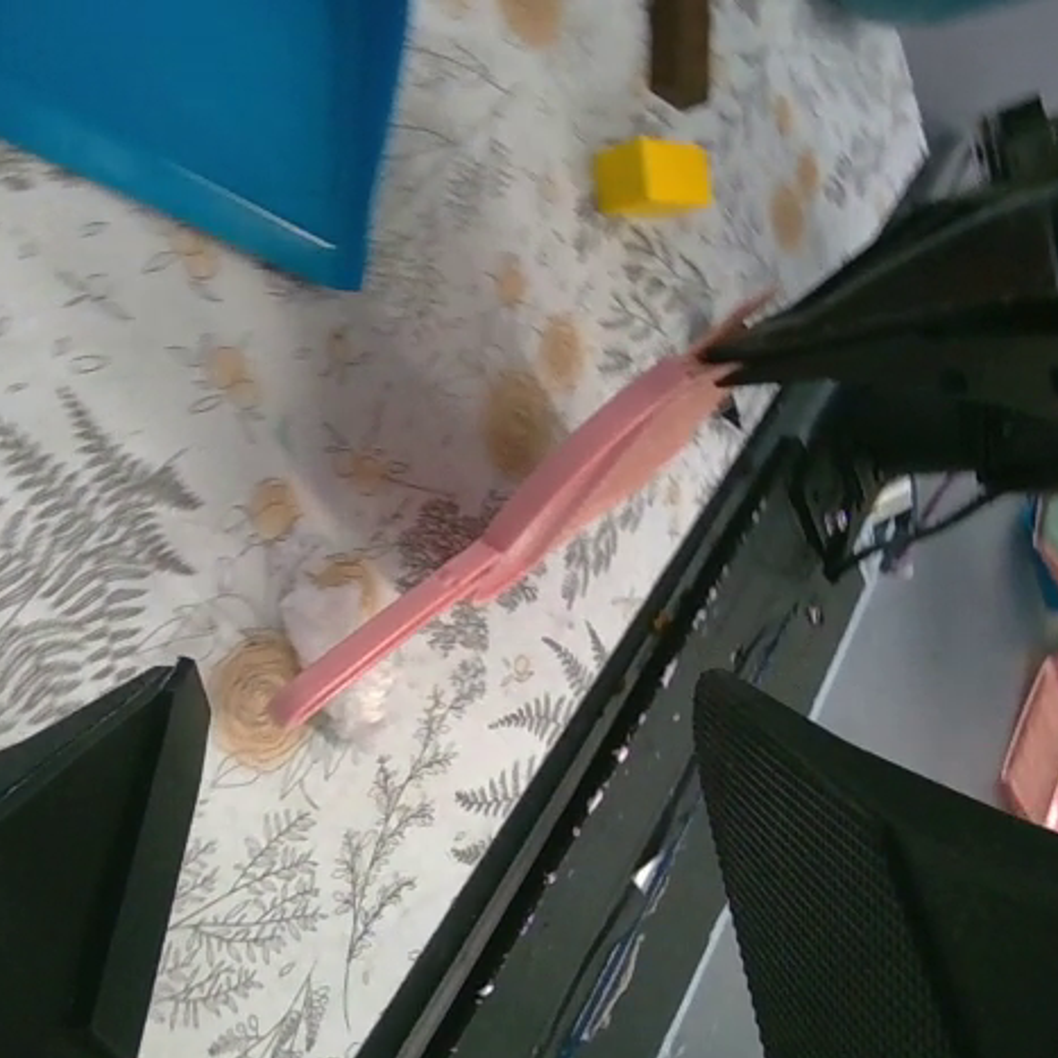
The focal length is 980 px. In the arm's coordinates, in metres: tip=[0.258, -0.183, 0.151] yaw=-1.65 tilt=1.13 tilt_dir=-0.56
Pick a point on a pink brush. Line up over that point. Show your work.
Pink brush: pixel (635, 431)
Going straight down, the gripper lands at: (60, 646)
Gap right in the picture: about 0.118 m
Gap up in the picture: about 0.059 m
Picture right, in the arm's axes = (cos(yaw), sin(yaw)) = (cos(-1.65), sin(-1.65)) = (-0.079, -0.997)
Picture up, in the arm's axes = (-sin(yaw), cos(yaw)) = (0.997, -0.079)
Move = gap right * picture right + gap up * picture up = 0.118 * (-0.079, -0.997) + 0.059 * (0.997, -0.079) = (0.050, -0.122) m
Target = tip + move = (0.258, -0.183) + (0.050, -0.122) = (0.308, -0.305) m
Length of the move = sqrt(0.050^2 + (-0.122)^2) = 0.132 m
Already lined up (within 0.02 m)? 0.132 >= 0.02, so no
